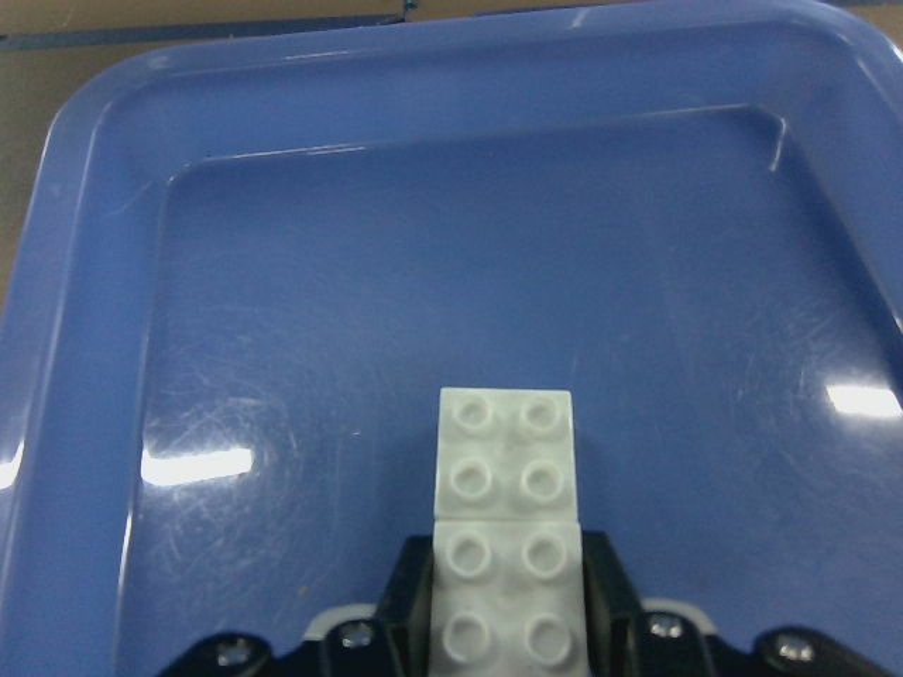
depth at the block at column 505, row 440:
15.2 cm
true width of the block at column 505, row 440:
3.1 cm
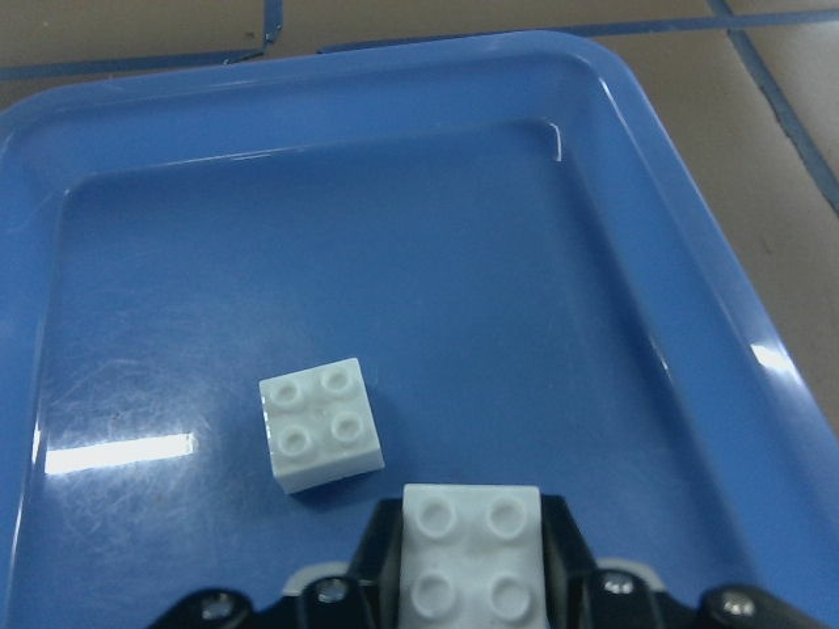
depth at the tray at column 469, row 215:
25.2 cm
